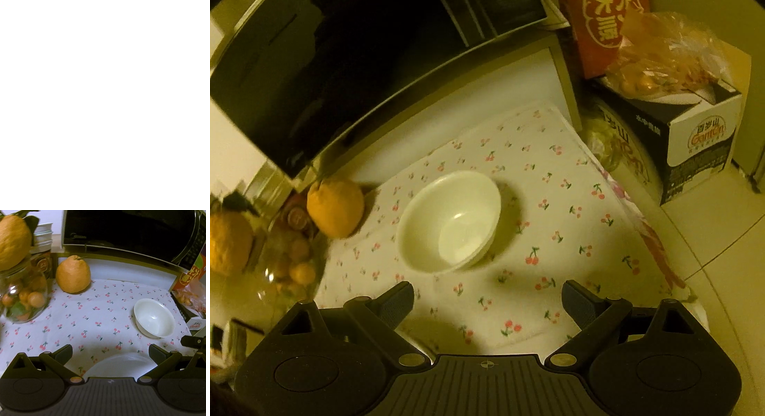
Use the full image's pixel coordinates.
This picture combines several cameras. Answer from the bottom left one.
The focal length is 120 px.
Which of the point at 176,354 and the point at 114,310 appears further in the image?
the point at 114,310

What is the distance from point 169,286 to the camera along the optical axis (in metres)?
0.46

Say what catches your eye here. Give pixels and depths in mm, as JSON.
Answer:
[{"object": "white cherry-print cloth", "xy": [86, 320], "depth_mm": 265}]

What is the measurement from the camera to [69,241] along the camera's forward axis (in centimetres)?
25.0

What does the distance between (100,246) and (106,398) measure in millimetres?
313

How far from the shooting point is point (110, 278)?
0.40 m

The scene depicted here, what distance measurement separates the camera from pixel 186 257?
29.9 centimetres

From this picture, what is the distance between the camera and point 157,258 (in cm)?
30.9

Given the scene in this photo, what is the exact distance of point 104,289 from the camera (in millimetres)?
353

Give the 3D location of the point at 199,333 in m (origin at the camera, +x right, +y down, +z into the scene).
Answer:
(0.683, 0.138, 0.626)

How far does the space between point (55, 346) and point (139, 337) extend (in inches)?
7.30

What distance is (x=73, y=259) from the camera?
0.26 m

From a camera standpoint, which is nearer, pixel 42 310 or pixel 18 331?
pixel 18 331

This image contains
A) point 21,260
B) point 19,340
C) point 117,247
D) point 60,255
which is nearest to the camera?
point 21,260

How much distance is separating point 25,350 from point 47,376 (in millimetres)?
181

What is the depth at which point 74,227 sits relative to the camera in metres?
0.22

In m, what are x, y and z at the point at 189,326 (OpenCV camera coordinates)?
(0.488, 0.072, 0.533)

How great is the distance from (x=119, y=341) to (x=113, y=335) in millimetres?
19
